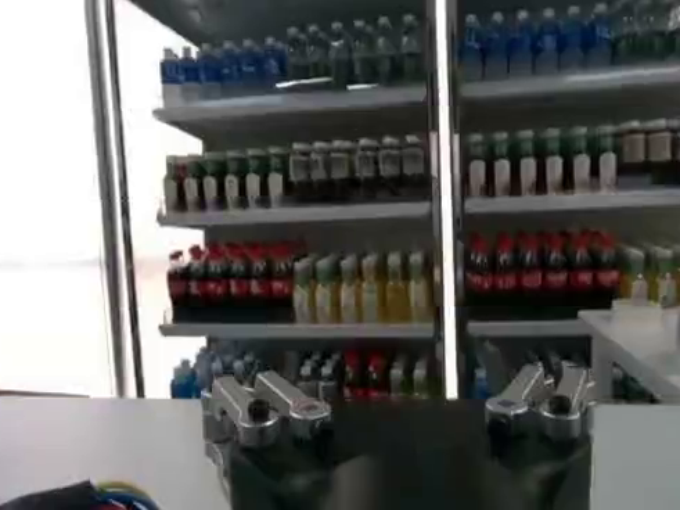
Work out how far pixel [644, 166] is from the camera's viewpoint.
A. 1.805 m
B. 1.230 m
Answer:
B
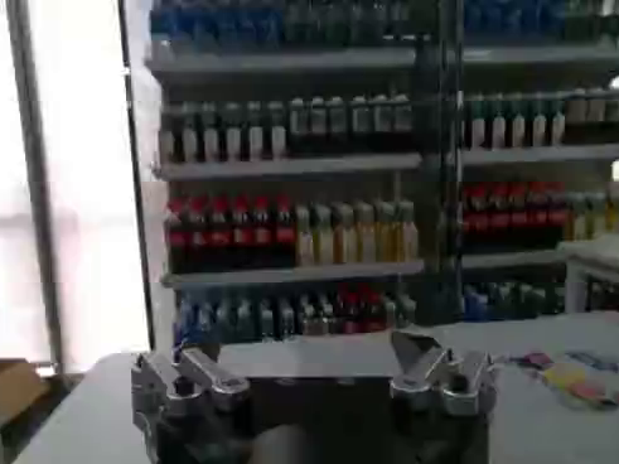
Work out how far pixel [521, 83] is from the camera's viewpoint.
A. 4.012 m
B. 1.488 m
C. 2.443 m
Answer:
B
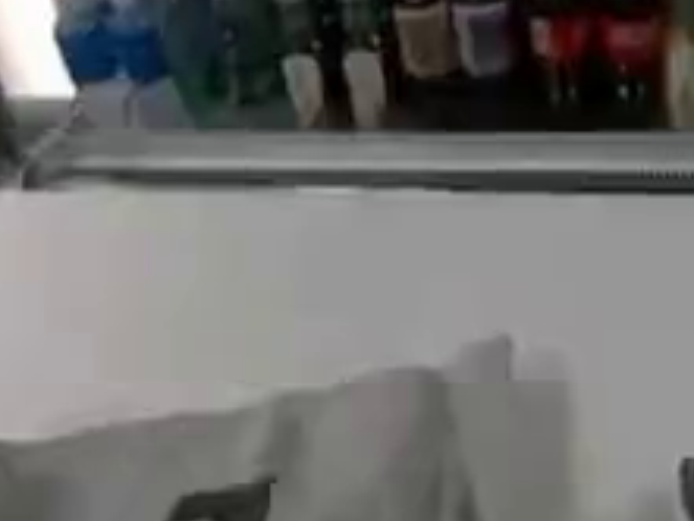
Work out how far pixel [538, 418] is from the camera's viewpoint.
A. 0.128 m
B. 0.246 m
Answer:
B
